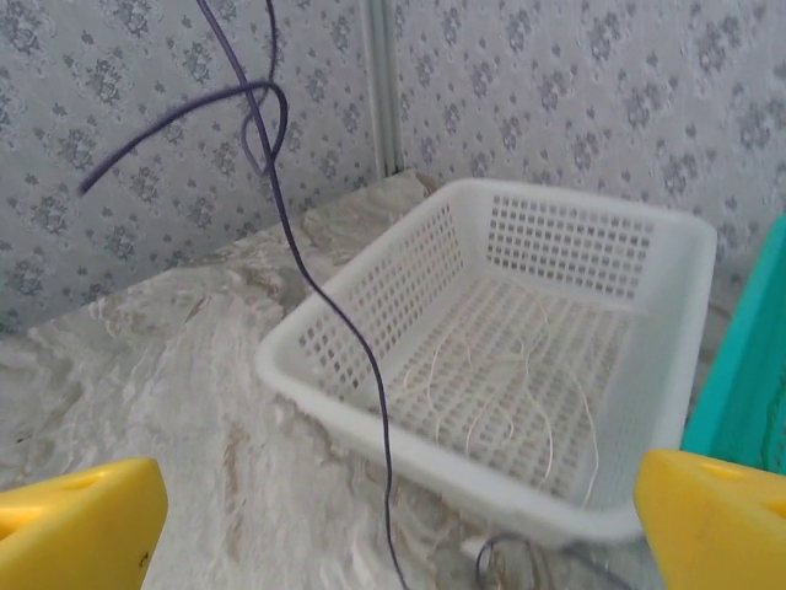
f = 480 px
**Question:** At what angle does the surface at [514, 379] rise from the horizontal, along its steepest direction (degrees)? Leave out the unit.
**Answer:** 0

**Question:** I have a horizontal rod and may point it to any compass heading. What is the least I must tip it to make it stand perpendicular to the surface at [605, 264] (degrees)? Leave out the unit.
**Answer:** 15

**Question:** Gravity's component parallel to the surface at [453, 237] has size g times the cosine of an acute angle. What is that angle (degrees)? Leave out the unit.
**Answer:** 15

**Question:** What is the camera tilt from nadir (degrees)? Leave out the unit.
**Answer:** 54

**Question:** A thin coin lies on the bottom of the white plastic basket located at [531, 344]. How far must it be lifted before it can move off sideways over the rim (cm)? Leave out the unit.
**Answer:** 9.9

